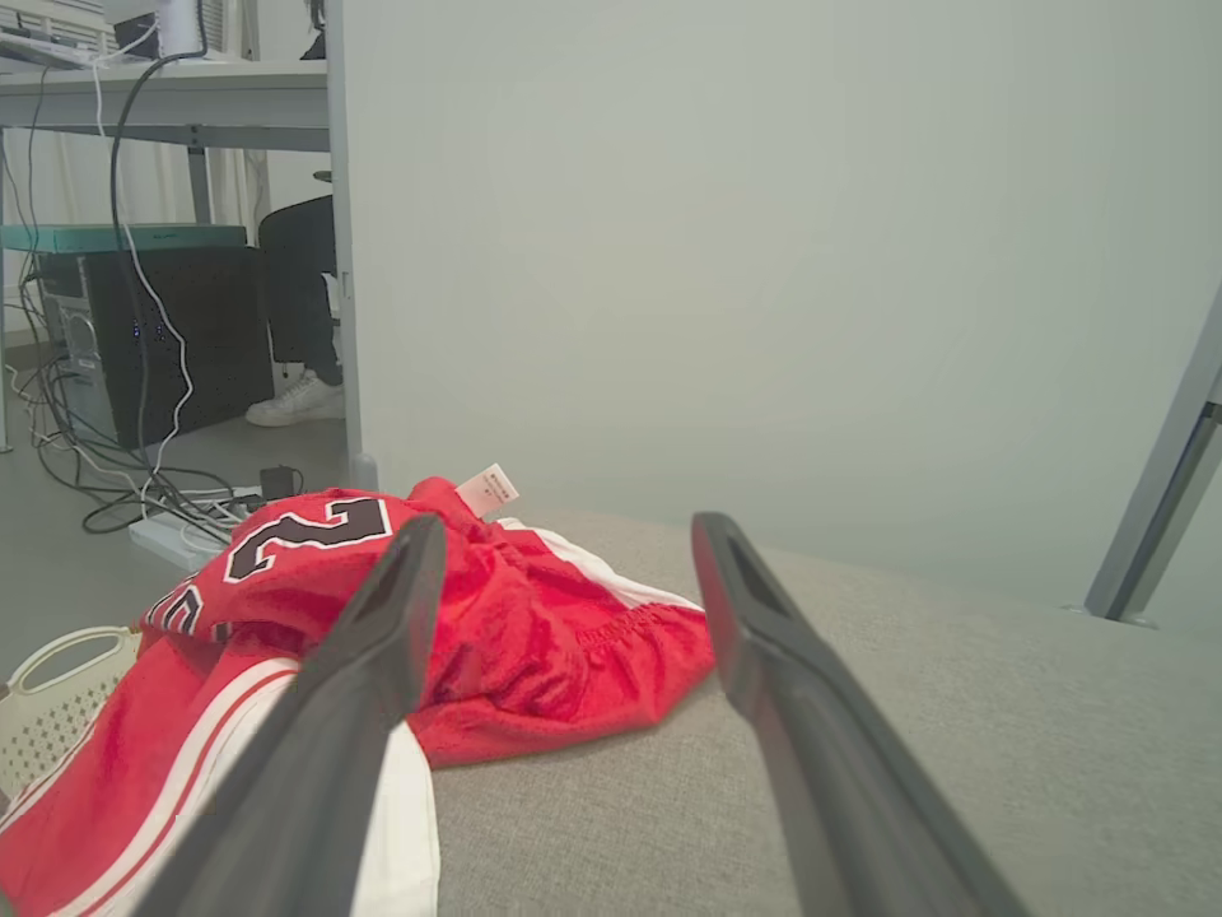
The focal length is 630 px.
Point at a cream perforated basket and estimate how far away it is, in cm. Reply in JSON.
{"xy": [26, 721], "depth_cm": 58.9}
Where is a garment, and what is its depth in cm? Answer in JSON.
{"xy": [297, 227], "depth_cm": 176.8}
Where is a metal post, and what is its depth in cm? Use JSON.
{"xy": [1208, 418], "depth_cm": 60.6}
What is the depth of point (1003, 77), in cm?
56.1
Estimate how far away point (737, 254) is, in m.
0.689
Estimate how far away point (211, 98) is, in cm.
87.9
